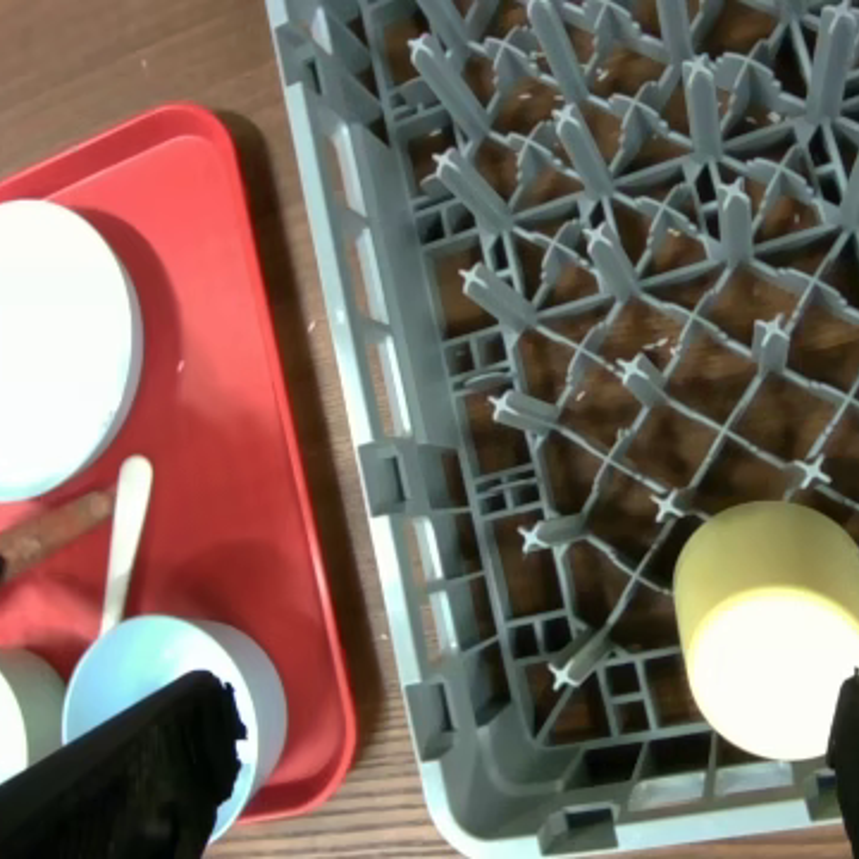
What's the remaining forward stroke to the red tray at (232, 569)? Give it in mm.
289 millimeters
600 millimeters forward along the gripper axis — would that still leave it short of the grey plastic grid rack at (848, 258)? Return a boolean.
false
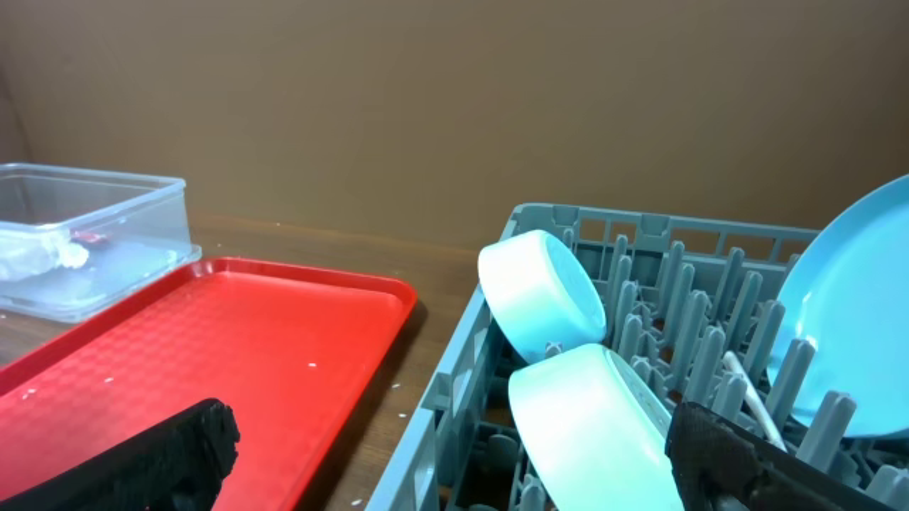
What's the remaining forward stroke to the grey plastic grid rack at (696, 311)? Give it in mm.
237 millimeters
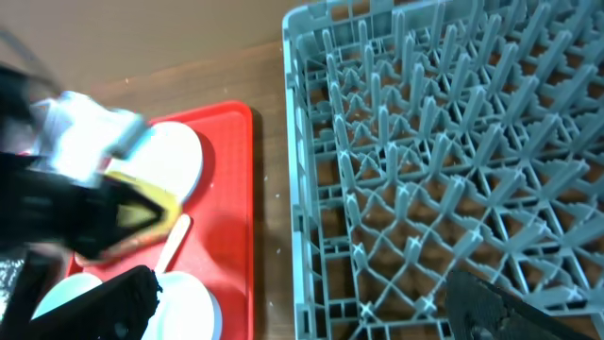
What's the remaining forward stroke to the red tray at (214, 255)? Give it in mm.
262 millimeters
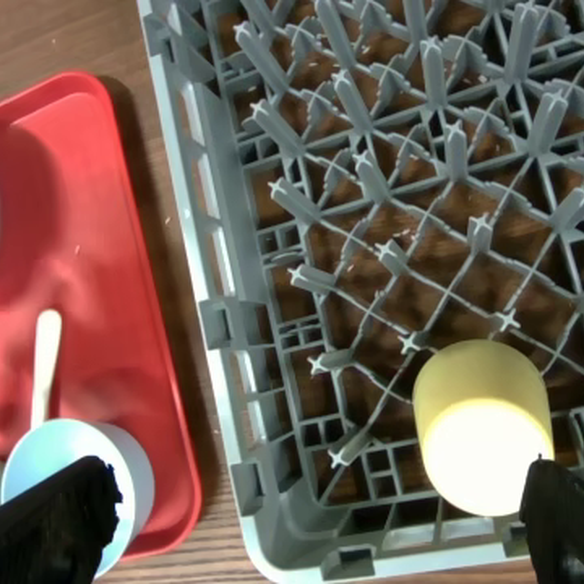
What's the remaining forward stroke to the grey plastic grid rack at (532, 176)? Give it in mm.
278 millimeters
